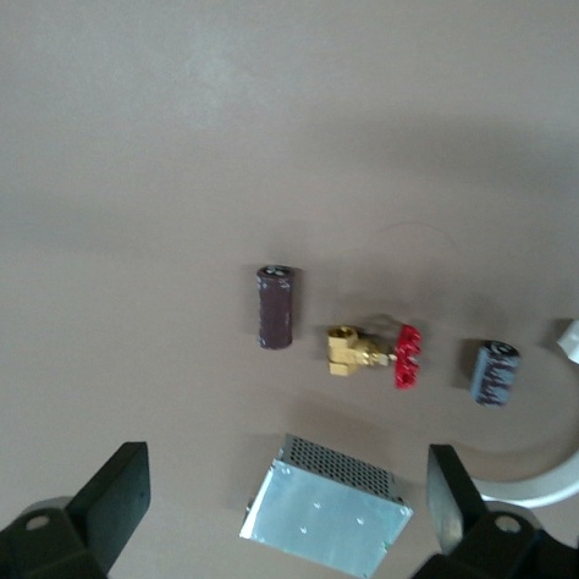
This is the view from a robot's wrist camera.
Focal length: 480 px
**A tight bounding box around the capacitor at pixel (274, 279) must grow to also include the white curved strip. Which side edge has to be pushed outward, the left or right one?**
right

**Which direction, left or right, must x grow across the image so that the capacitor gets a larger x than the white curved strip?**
left

